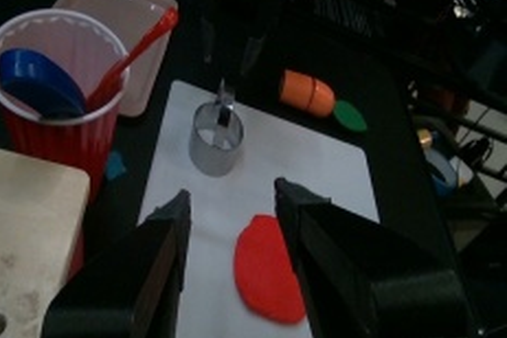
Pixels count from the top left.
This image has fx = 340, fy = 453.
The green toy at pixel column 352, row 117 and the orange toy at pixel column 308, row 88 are 8.2 cm apart.
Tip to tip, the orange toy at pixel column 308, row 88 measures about 7.4 cm.
